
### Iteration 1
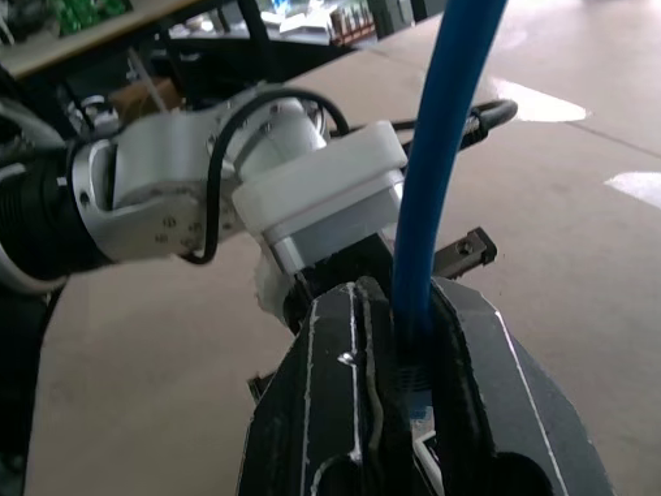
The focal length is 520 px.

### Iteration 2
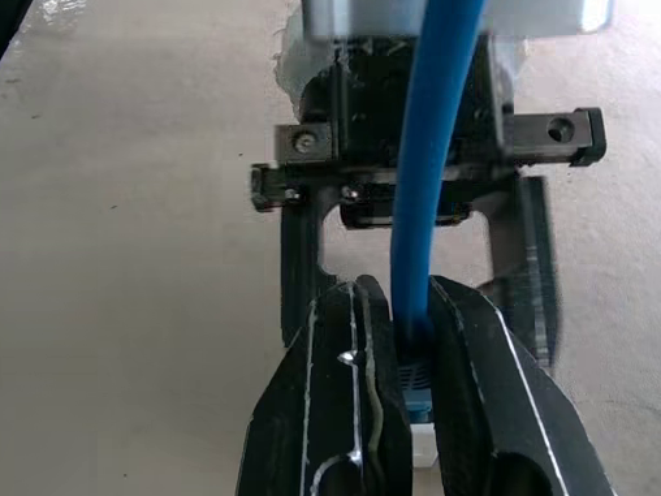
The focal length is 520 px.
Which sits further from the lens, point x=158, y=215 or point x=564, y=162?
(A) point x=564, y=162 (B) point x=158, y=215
(B) point x=158, y=215
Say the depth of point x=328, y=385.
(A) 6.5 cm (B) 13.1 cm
(A) 6.5 cm
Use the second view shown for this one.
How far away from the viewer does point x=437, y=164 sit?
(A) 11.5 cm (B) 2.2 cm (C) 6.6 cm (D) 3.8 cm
(C) 6.6 cm
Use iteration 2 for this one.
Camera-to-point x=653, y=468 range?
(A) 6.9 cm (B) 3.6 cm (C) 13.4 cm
(C) 13.4 cm
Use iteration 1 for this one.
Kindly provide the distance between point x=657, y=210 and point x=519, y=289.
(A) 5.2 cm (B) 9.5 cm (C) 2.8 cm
(B) 9.5 cm
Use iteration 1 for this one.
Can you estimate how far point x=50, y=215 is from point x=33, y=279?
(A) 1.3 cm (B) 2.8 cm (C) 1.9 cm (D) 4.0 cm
(D) 4.0 cm
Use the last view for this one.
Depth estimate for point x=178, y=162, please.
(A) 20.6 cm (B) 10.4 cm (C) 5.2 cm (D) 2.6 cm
(A) 20.6 cm
